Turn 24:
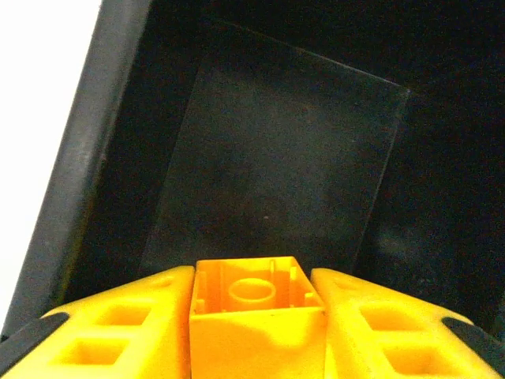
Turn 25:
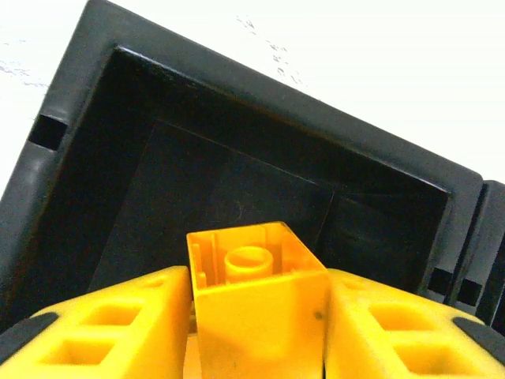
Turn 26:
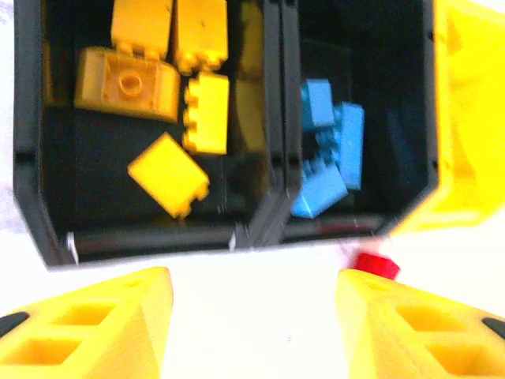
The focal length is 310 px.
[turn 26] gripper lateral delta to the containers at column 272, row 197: 0.009 meters right
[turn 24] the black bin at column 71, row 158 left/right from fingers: 0.041 meters left
